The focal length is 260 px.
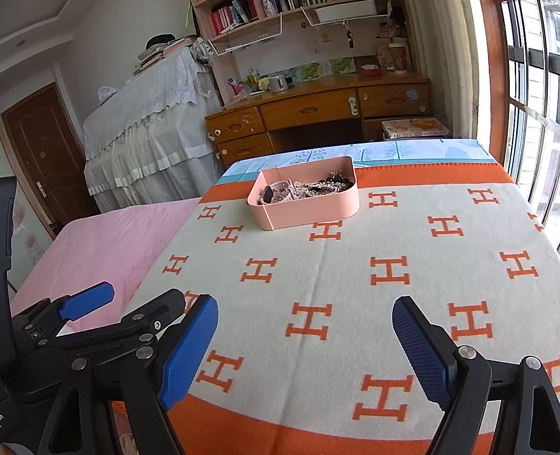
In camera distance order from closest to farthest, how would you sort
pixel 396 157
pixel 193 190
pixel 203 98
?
1. pixel 396 157
2. pixel 203 98
3. pixel 193 190

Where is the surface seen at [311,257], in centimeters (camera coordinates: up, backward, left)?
(-4.1, -34.7, -4.2)

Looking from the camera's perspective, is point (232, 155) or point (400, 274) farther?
point (232, 155)

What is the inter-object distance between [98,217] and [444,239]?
5.362 ft

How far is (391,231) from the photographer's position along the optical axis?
336 mm

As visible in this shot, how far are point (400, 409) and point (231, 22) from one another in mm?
1869

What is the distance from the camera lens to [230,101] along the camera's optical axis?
1.525 m

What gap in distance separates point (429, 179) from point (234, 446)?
487 mm

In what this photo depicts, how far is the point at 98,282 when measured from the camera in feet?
2.398

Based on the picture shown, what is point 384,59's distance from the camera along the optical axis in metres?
1.176

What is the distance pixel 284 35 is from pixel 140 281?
65.15 inches

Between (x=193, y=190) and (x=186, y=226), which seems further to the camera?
(x=193, y=190)

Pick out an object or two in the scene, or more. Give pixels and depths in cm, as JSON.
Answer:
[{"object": "pink bedspread", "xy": [106, 248], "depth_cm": 91.0}, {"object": "orange-and-cream blanket", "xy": [357, 281], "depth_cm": 29.1}, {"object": "pink divided box", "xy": [306, 208], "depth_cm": 39.3}]

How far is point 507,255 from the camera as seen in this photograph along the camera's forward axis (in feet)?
0.750

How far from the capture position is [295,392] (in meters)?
0.210

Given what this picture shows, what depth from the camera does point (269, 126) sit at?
1289mm

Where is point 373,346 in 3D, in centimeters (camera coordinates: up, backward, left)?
(-11.8, -22.1, -9.0)

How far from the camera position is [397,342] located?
0.215 m
